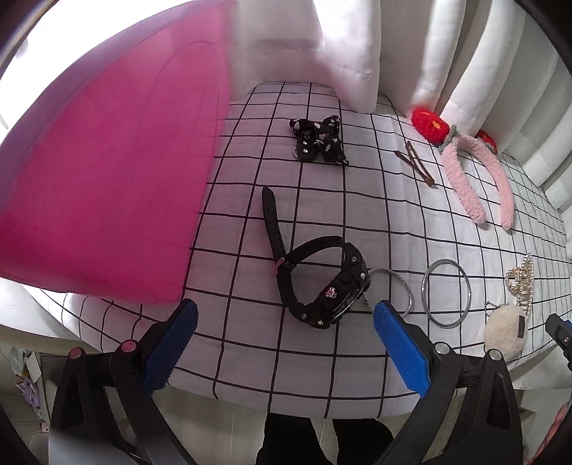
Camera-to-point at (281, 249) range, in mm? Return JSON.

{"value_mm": 194}

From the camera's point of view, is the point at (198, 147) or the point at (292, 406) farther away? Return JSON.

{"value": "point at (198, 147)"}

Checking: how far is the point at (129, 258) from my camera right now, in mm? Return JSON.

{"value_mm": 109}

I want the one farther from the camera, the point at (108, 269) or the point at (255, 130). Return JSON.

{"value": "point at (255, 130)"}

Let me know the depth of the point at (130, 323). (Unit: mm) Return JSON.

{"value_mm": 168}

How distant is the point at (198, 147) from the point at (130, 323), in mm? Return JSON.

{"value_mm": 189}

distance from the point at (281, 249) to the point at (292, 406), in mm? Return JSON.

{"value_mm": 137}

